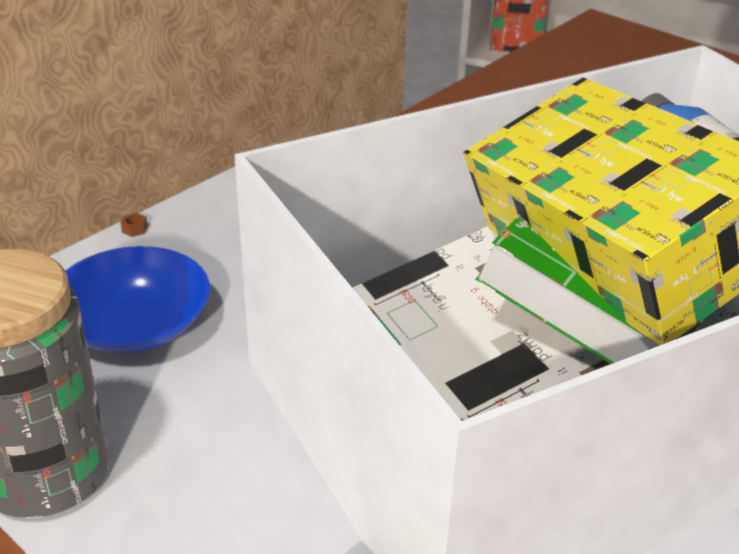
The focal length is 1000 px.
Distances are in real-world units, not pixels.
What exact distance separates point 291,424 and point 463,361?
0.129m

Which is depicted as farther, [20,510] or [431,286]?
[431,286]

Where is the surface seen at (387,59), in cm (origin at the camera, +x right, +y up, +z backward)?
(2.7, 32.2, -148.6)

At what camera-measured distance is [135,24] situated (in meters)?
1.104

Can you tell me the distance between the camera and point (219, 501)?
0.616m

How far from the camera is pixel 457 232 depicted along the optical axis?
2.423 ft

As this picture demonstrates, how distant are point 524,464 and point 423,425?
5.3cm

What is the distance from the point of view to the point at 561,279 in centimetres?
56.7

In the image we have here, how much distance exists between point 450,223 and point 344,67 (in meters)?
0.739

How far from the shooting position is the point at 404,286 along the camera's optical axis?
0.669 meters

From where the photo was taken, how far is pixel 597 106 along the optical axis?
61.5cm

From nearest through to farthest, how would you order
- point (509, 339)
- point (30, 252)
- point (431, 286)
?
point (30, 252)
point (509, 339)
point (431, 286)

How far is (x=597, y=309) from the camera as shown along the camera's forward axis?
1.844ft

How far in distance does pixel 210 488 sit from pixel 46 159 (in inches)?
23.06

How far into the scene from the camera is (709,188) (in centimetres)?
52.0

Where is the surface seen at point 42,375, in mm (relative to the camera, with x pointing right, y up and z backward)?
(-175, -53, -539)

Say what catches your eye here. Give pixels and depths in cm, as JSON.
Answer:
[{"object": "jar", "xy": [20, 380], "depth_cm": 53.3}, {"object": "nut", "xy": [134, 224], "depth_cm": 83.3}, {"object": "box", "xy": [639, 203], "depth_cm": 53.0}, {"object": "bowl", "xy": [137, 297], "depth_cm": 76.7}]

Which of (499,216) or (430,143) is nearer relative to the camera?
(499,216)
